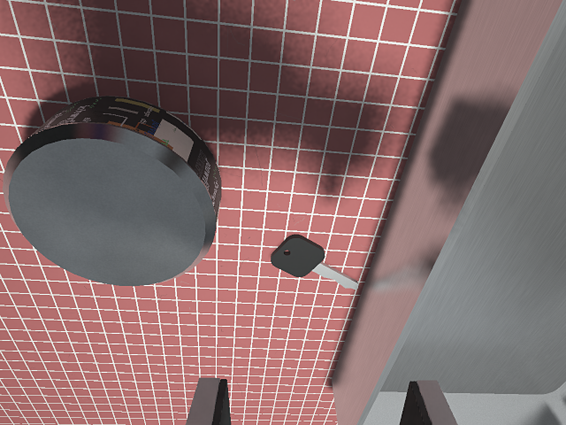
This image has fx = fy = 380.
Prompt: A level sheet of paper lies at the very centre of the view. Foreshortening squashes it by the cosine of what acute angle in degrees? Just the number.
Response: 37

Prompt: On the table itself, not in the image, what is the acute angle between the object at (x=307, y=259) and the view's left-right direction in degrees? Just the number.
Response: 37

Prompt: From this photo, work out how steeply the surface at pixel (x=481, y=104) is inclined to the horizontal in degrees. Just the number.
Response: 90

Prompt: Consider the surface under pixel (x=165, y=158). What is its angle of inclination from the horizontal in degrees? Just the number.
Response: 45

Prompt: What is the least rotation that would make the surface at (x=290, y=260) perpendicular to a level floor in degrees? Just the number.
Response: 90

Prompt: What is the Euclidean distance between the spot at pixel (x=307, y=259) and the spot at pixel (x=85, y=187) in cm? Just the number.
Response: 12

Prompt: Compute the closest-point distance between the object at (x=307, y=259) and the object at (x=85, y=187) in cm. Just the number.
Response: 4

